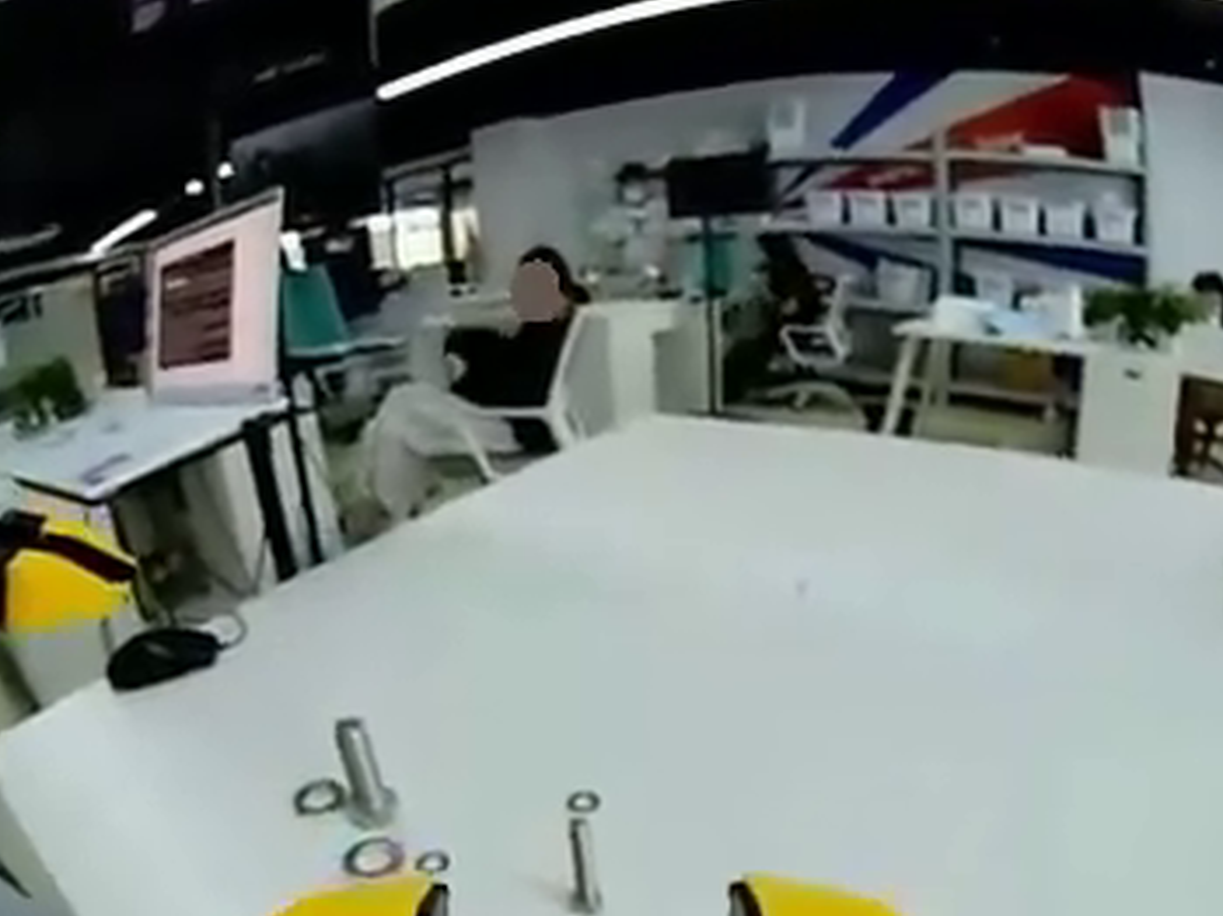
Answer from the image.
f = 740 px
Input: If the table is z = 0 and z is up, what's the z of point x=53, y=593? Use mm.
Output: 210
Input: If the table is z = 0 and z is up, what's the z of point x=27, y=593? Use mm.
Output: 214
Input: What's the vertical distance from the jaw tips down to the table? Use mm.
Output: 192
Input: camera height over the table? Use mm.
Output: 293
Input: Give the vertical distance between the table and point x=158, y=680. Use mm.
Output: 0
